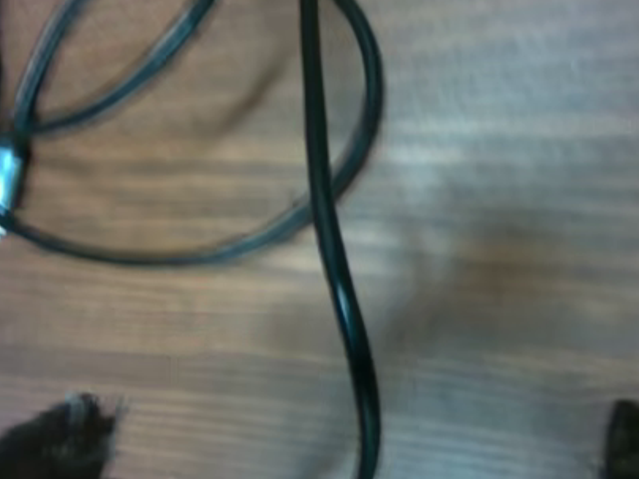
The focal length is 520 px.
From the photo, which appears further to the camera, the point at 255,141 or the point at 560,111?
the point at 255,141

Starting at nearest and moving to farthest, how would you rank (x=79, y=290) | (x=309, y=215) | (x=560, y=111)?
(x=560, y=111), (x=309, y=215), (x=79, y=290)

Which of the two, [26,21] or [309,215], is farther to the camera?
[26,21]

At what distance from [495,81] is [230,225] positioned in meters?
0.09

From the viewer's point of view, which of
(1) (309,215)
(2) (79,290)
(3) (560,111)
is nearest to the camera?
(3) (560,111)

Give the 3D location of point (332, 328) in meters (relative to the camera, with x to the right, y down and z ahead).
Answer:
(0.004, 0.027, 0.157)

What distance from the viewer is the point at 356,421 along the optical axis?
0.16 m

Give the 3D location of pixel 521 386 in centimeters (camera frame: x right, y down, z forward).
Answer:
(5.8, 4.2, 14.2)

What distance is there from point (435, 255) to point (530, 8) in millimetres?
74

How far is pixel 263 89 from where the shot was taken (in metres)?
0.16

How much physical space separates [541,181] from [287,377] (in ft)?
0.32

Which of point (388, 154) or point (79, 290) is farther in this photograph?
point (79, 290)

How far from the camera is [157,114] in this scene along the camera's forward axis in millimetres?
171

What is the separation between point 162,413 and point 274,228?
0.242ft

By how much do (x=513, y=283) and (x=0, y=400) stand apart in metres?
0.18

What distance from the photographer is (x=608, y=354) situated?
135 millimetres

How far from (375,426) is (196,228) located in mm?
83

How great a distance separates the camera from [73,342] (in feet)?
0.60

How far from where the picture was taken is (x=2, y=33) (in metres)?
0.19

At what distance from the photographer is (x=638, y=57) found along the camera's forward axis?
129mm

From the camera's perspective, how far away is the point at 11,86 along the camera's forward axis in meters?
0.19

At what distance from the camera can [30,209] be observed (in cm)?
18.7

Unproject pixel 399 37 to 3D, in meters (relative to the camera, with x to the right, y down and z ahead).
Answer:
(0.023, -0.059, 0.147)
